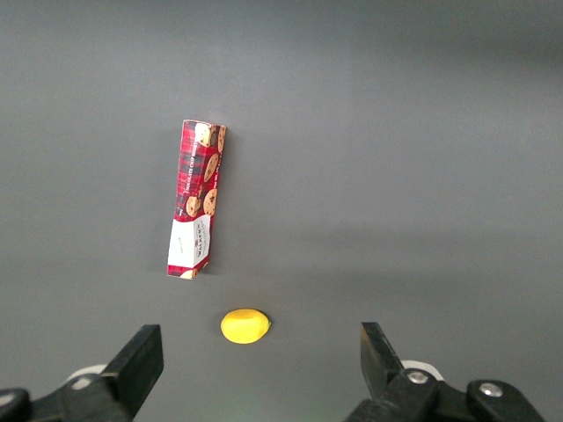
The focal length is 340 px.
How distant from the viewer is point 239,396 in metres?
0.64

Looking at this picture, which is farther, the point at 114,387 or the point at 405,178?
the point at 405,178

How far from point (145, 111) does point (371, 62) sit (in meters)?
0.36

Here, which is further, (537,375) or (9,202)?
(537,375)

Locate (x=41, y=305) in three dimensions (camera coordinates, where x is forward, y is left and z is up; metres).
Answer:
(0.592, 0.423, -0.157)

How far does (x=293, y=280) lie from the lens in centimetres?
59.4

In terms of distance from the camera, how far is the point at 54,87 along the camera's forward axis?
1.703ft

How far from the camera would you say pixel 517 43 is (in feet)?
1.70

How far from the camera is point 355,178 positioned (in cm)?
55.9

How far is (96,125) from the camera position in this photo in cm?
53.1

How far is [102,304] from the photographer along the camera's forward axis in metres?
0.59

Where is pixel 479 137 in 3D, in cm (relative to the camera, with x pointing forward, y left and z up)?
(54.8, -31.7, 12.6)

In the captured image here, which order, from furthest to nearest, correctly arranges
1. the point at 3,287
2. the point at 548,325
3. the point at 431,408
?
1. the point at 548,325
2. the point at 3,287
3. the point at 431,408

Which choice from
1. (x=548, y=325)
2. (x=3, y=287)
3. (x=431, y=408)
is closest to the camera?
(x=431, y=408)

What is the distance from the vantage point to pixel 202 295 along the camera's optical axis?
59.4cm

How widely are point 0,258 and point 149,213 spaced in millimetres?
219

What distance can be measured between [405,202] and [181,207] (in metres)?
0.36

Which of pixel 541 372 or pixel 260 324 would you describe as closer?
pixel 260 324

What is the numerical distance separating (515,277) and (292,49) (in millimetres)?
544

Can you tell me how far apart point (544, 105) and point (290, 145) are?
1.347 feet

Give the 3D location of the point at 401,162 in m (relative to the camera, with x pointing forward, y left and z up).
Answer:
(0.554, -0.191, 0.087)

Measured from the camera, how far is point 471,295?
0.61 meters

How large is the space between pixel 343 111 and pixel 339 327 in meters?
0.38
